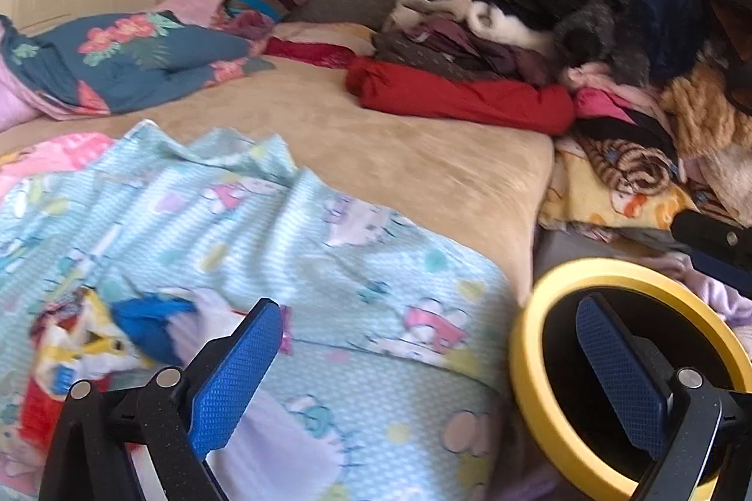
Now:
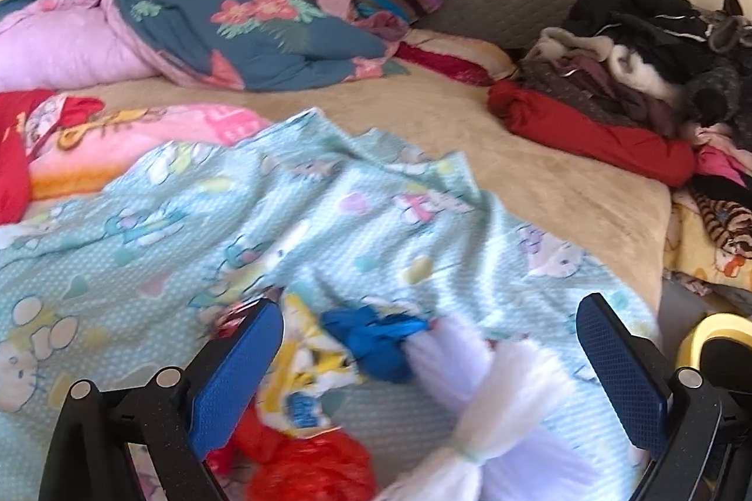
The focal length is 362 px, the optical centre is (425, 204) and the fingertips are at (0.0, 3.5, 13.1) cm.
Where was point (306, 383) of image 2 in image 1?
[70, 358]
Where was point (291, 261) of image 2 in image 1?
[105, 263]
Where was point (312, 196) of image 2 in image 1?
[130, 202]
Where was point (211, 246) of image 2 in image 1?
[52, 262]
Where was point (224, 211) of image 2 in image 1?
[66, 230]
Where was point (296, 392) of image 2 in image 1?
[57, 364]
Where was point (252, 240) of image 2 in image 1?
[80, 251]
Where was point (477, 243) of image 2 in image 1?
[274, 221]
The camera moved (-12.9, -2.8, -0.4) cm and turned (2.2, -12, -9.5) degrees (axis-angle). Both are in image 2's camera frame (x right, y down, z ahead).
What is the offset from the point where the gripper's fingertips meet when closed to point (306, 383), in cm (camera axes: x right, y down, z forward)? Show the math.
Same point in image 1: (70, 358)
Lens distortion: too large to triangulate
Estimated depth ≈ 15.3 cm
Right of the camera ≈ -5.7 cm
Down from the camera ≈ 8.6 cm
Offset = (right, down, depth) − fingertips = (-5.7, 8.6, 15.3) − (0.0, 3.5, 13.1) = (-5.7, 5.1, 2.2) cm
Between the fingers? no
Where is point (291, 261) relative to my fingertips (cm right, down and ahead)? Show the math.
Same point in image 1: (105, 263)
Lens distortion: too large to triangulate
Estimated depth ≈ 27.7 cm
Right of the camera ≈ -10.9 cm
Down from the camera ≈ 4.6 cm
Offset = (right, down, depth) − fingertips = (-10.9, 4.6, 27.7) − (0.0, 3.5, 13.1) = (-10.9, 1.1, 14.6) cm
Between the fingers? no
